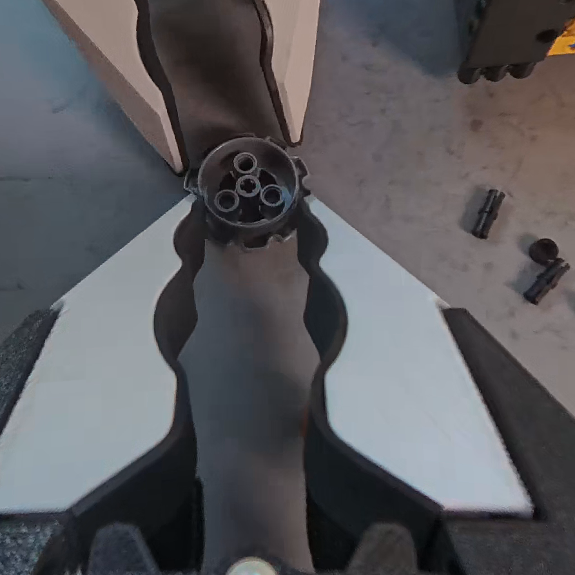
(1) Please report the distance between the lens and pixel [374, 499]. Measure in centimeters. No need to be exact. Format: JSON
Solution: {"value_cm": 7}
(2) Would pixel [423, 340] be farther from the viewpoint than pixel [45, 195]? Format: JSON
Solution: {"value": false}
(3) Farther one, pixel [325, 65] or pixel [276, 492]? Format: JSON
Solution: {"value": "pixel [325, 65]"}
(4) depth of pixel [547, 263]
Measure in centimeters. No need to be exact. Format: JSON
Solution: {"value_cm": 17}
